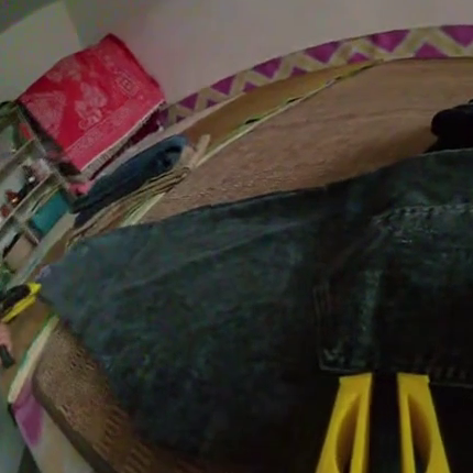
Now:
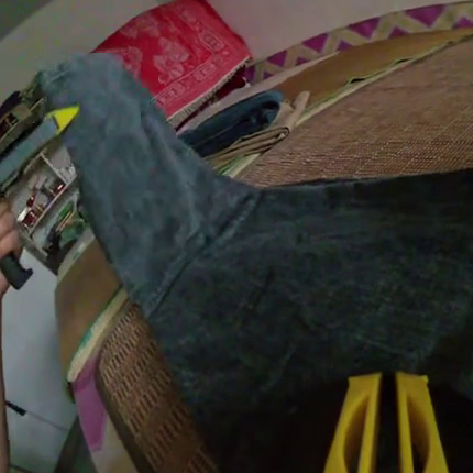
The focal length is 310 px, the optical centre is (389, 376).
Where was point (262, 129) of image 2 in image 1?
[166, 171]
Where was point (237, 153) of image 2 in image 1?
[145, 194]
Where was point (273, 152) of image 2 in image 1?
[176, 190]
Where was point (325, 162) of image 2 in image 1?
[214, 193]
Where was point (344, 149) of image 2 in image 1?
[230, 181]
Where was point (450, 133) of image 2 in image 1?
[307, 158]
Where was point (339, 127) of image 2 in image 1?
[229, 163]
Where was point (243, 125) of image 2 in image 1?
[151, 169]
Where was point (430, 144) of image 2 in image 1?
[290, 169]
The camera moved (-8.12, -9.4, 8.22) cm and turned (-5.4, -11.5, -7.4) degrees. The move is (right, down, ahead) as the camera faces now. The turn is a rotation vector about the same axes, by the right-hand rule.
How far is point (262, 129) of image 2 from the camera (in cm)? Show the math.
Same point in image 1: (166, 171)
Lens distortion: too large to triangulate
Estimated depth ≈ 49.3 cm
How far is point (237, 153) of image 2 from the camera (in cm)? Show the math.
Same point in image 1: (145, 194)
Lens distortion: too large to triangulate
Estimated depth ≈ 50.5 cm
